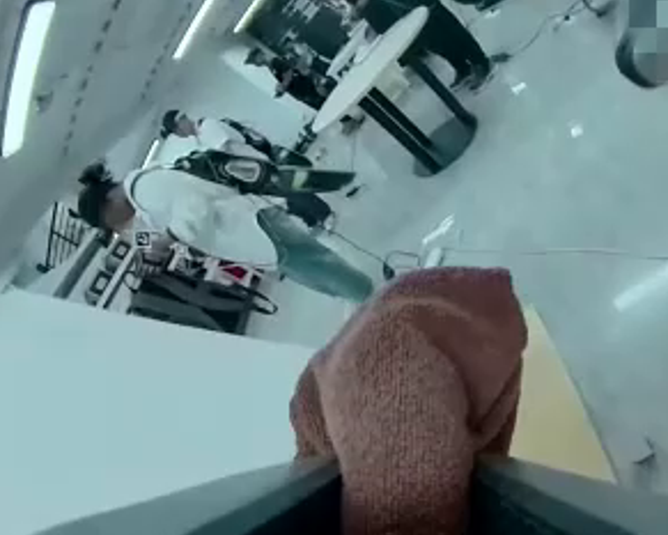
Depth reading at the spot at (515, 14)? About 8.0 ft from the camera.
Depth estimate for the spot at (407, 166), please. I'd estimate 8.4 ft.
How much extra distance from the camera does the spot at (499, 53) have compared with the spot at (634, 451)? Depth difference is 5.6 ft.
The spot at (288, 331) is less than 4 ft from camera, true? nope
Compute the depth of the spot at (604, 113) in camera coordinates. It's roughly 3.9 ft from the lens.
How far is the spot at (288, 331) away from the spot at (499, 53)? Straight line: 9.3 ft.
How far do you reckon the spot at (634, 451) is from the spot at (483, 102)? Somewhere around 7.4 ft.
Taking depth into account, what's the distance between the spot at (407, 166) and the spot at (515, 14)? Roughly 6.0 ft.
